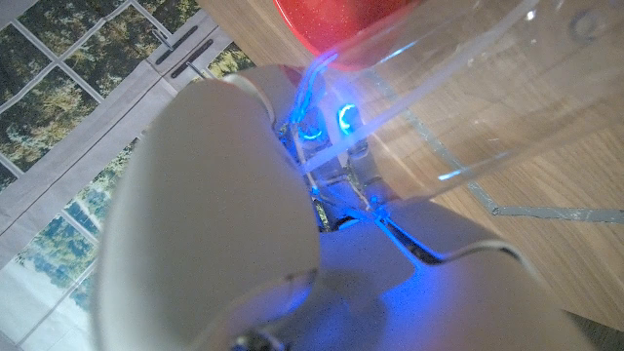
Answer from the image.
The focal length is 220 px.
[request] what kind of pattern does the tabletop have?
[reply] it has a light brown wood grain pattern.
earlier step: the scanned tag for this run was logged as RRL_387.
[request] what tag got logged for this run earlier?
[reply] the tag logged earlier was RRL_387.
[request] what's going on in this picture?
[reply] a pale gripper lit by blue light is next to a clear, see-through object over a table, with a rounded red thing at the top and a scene of window panes and greenery on the left.
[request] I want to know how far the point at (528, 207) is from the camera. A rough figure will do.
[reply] 0.26 m
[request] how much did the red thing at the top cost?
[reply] i can't tell its price from a photo.
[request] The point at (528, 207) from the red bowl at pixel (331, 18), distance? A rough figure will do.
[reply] 0.30 m
